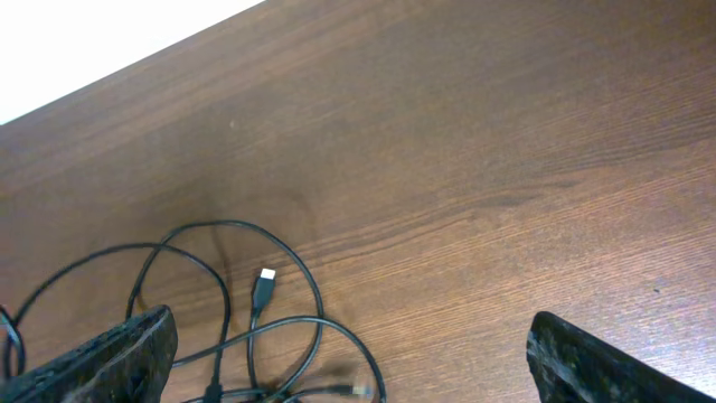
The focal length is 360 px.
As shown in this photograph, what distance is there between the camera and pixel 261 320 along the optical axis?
1.259ft

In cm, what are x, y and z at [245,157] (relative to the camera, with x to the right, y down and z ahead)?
(-13.9, -5.4, 45.9)

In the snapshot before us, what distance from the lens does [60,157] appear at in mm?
555

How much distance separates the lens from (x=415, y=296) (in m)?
0.350

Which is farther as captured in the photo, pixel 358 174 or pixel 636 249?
pixel 358 174

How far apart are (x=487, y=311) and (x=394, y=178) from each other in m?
0.161

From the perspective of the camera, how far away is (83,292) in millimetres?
459

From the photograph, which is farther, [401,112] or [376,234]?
[401,112]

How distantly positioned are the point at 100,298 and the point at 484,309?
453mm

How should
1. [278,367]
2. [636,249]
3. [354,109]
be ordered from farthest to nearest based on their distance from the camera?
[354,109]
[278,367]
[636,249]

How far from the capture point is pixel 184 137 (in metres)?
0.500

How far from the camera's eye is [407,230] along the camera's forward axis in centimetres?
37.3

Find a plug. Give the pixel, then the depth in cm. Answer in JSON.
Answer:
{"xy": [265, 283], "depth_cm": 39.3}

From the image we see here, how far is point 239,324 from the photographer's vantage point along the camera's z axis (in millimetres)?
389

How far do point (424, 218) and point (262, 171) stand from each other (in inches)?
8.09

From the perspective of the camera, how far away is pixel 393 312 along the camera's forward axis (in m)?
0.351

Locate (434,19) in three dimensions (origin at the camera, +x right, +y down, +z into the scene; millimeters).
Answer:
(99, -225, 451)

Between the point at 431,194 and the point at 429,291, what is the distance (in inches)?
3.90
